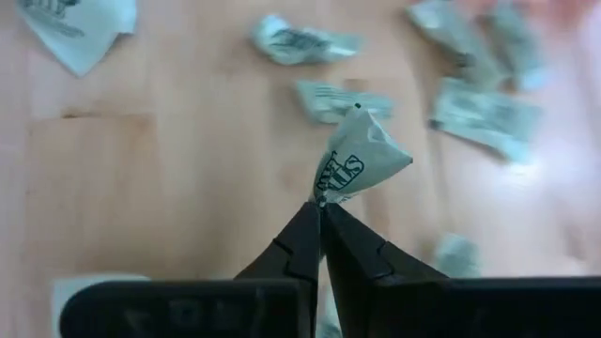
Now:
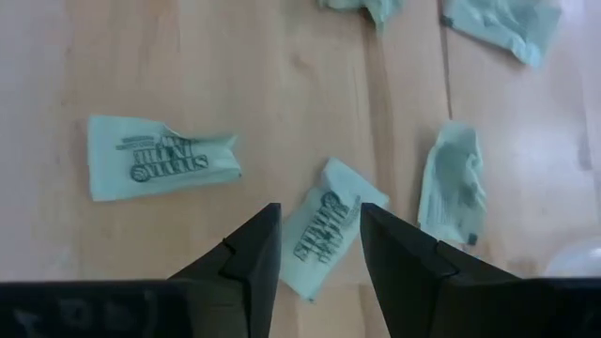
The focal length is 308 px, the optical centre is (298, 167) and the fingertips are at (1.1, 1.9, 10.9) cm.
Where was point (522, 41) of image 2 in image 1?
[507, 139]
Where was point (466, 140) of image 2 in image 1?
[465, 251]
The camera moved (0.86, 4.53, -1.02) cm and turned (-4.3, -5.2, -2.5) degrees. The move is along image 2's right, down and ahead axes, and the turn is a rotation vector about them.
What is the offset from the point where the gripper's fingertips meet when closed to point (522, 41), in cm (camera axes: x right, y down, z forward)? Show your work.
Match in image 1: (507, 139)
Lens distortion: small
Corrected for the turn = (507, 139) rotated by (4.3, 5.2, 2.5) degrees = (554, 123)
Shift in y = 123 − 41 = 82 px
Pixels from centre = 123 − 167 = -44 px
Depth = (focal length × move down − pixels from centre × move ahead) ÷ shift = (308 × 4.53 − (-44) × (-1.02)) ÷ 82 = (1395.24 − 44.88) ÷ 82 = 1350.36 ÷ 82 = 16.5 cm
Right of the camera ≈ 12.2 cm
Down from the camera ≈ -6.9 cm
From the fingertips = (right, down, depth) − fingertips = (12.2, -6.9, 16.5) − (1.1, 1.9, 10.9) = (11.1, -8.8, 5.6) cm
Would the fingertips close on that exact spot? no
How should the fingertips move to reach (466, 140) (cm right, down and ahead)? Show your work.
Match in image 1: (465, 251)
Lens distortion: small
Corrected for the turn = (465, 251) rotated by (4.3, 5.2, 2.5) degrees = (496, 239)
Shift in y = 239 − 140 = 99 px
Pixels from centre = 239 − 167 = 72 px
Depth = (focal length × move down − pixels from centre × move ahead) ÷ shift = (308 × 4.53 − 72 × (-1.02)) ÷ 99 = (1395.24 − (-73.44)) ÷ 99 = 1468.68 ÷ 99 = 14.8 cm
Right of the camera = (x − centre x) × depth ÷ focal length = (466 − 298) × 14.8 ÷ 308 = 8.1 cm
Down from the camera = (y − centre y) × depth ÷ focal length = (140 − 167) × 14.8 ÷ 308 = -1.3 cm
From the fingertips = (right, down, depth) − fingertips = (8.1, -1.3, 14.8) − (1.1, 1.9, 10.9) = (7.0, -3.2, 3.9) cm
Would the fingertips close on that exact spot? no
